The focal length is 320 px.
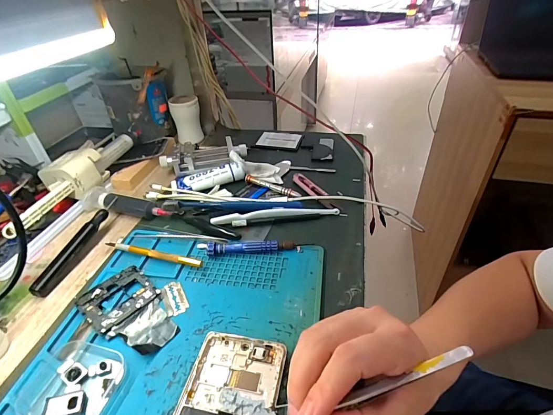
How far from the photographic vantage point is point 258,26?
3.405 feet

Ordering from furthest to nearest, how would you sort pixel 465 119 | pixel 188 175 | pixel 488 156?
pixel 465 119 > pixel 488 156 > pixel 188 175

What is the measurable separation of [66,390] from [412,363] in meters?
0.26

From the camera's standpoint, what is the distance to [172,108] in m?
0.58

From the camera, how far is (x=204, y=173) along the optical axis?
1.606ft

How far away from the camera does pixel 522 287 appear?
0.34 meters

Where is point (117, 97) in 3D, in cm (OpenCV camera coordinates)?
(-27.2, -18.7, 54.5)

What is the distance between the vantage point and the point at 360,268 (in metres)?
0.35

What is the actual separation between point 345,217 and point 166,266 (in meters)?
0.23

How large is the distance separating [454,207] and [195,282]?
819mm

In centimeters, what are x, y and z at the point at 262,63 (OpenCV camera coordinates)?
(-4.6, -48.3, 107.0)

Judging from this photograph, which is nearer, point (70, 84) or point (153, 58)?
point (70, 84)

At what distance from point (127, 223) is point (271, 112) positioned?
89.5 cm

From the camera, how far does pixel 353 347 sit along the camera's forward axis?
19.3 centimetres

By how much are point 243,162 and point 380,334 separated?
341mm

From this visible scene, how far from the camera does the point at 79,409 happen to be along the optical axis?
0.24 meters

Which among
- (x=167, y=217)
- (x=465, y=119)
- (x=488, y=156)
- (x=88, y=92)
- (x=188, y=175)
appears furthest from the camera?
(x=465, y=119)

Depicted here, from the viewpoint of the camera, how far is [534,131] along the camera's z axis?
0.61 m

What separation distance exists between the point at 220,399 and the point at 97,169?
37.6cm

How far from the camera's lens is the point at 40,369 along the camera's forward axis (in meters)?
0.27

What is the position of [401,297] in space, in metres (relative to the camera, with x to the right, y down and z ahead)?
(0.467, 0.335, 1.191)

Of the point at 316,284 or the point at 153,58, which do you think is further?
the point at 153,58

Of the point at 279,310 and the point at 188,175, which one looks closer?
the point at 279,310
